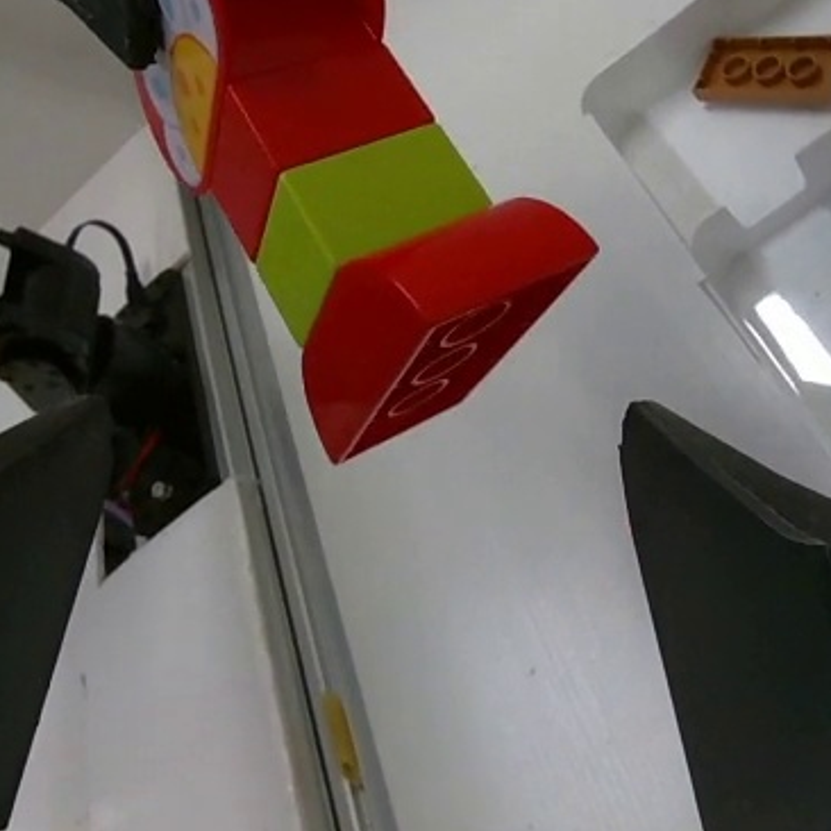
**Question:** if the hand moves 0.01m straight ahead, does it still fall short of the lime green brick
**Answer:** yes

